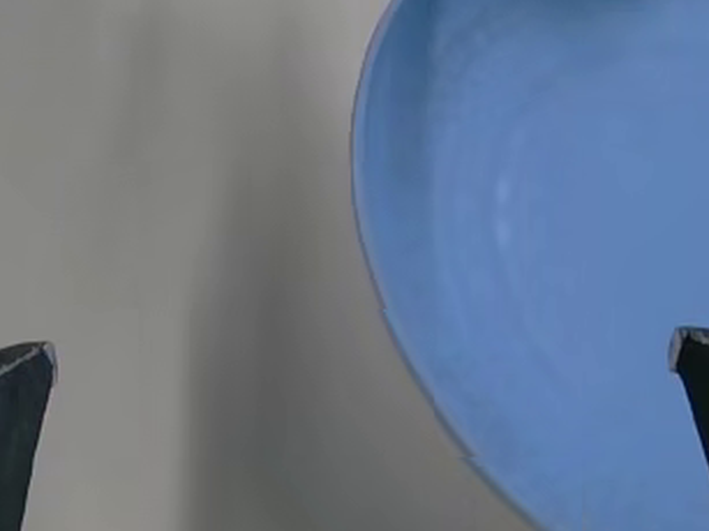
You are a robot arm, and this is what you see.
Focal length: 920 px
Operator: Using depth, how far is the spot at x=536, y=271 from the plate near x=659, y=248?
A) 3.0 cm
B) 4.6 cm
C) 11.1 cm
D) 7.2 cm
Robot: A)
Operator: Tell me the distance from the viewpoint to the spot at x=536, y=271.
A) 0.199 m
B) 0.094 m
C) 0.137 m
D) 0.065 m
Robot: A)
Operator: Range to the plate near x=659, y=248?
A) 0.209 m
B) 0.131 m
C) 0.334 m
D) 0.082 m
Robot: A)
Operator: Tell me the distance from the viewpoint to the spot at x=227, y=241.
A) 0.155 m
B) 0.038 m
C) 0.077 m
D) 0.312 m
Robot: D)
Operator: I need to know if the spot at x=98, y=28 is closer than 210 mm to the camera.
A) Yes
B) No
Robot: B)
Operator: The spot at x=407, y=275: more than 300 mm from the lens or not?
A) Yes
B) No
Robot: B)
